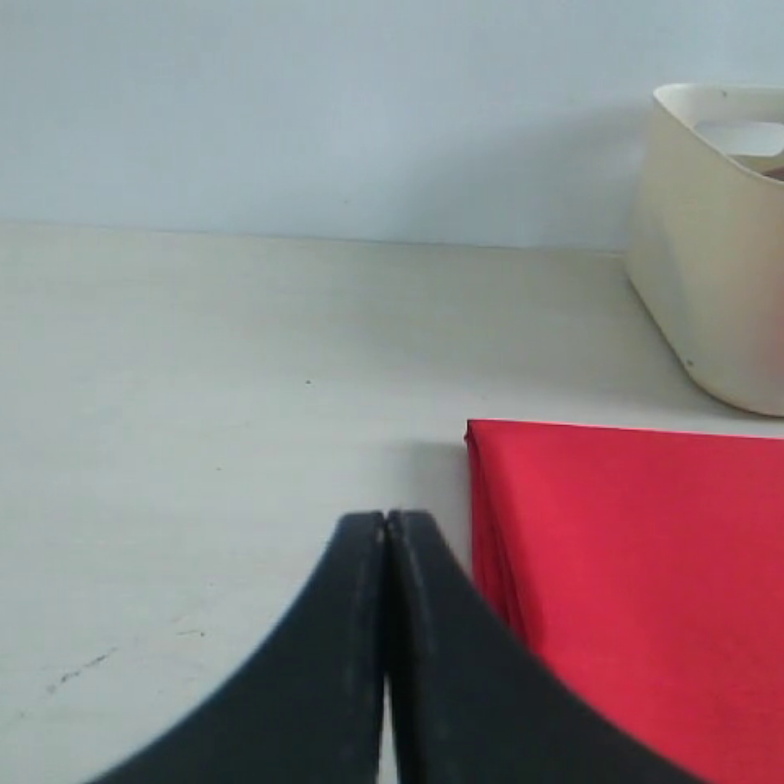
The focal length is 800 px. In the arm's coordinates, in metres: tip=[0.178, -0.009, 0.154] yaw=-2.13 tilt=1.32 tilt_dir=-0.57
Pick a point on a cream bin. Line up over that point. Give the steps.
Cream bin: pixel (776, 278)
Where the gripper would land: below the image
Error right in the image ~ 0.218 m
Error up in the image ~ 0.303 m
Image right, in the arm's axes = (cos(yaw), sin(yaw)) = (cos(-2.13), sin(-2.13)) = (-0.531, -0.848)
Image up, in the arm's axes = (-sin(yaw), cos(yaw)) = (0.848, -0.531)
Move = error right * image right + error up * image up = 0.218 * (-0.531, -0.848) + 0.303 * (0.848, -0.531) = (0.141, -0.346) m
Target = tip + move = (0.178, -0.009) + (0.141, -0.346) = (0.319, -0.355) m
Distance to move = sqrt(0.141**2 + (-0.346)**2) = 0.374 m
Already lined up (within 0.02 m)? 0.374 >= 0.02, so no
